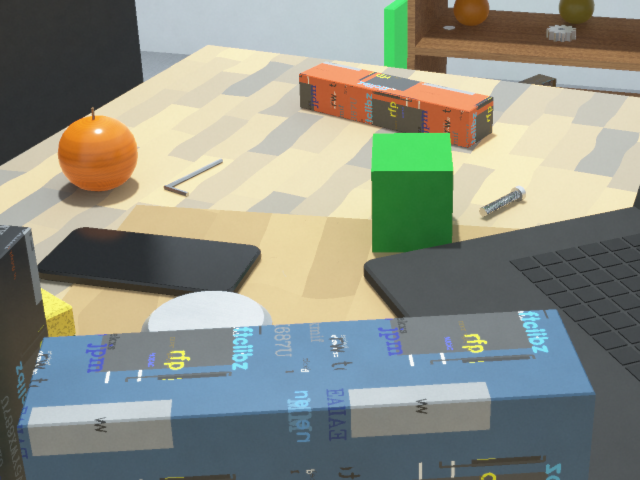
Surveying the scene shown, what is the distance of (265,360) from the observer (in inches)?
19.21

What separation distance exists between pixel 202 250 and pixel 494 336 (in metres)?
0.437

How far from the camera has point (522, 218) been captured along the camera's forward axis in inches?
37.56

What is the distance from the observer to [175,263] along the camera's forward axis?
2.904ft

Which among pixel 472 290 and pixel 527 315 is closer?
pixel 527 315

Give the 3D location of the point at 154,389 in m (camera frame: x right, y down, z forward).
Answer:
(-0.066, 0.060, 0.472)

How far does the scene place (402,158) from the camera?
35.28 inches

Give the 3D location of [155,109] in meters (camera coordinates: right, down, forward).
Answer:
(-0.168, -0.133, 1.202)

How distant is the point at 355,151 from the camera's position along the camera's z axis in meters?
1.088

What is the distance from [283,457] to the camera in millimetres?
466

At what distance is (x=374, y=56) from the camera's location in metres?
3.831

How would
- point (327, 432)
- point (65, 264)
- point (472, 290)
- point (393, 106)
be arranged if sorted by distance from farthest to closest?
point (393, 106) → point (65, 264) → point (472, 290) → point (327, 432)

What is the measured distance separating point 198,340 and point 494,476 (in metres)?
0.136

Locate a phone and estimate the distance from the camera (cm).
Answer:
[149,262], 88.8 cm

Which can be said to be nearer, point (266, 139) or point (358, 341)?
point (358, 341)

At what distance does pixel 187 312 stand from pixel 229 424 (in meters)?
0.149

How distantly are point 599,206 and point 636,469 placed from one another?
0.361 m

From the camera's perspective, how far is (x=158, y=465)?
18.28 inches

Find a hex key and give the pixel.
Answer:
(188, 177)
